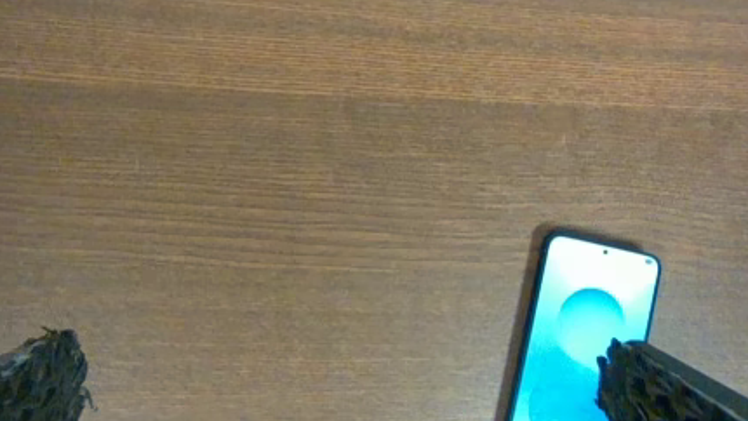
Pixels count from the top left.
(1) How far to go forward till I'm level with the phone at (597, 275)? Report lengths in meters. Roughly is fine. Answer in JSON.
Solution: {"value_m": 0.21}
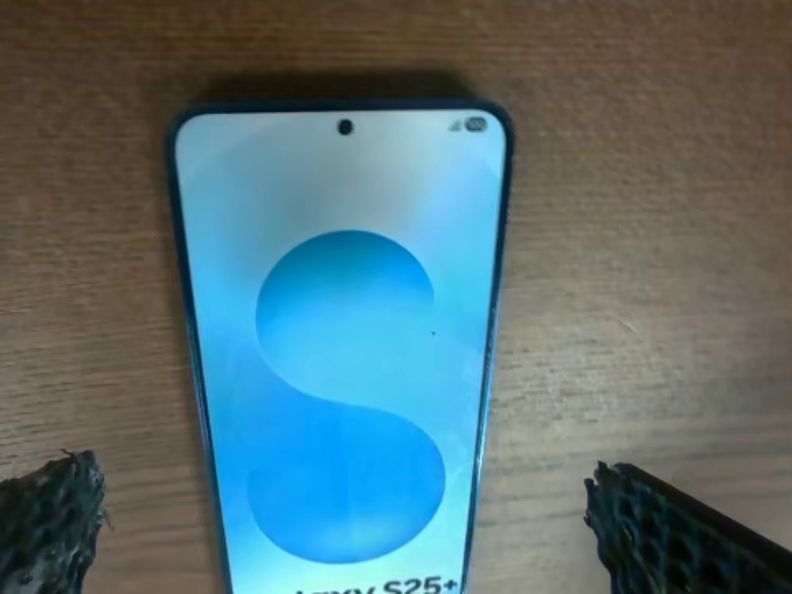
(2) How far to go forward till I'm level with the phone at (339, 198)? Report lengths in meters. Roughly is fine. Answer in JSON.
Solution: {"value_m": 0.05}
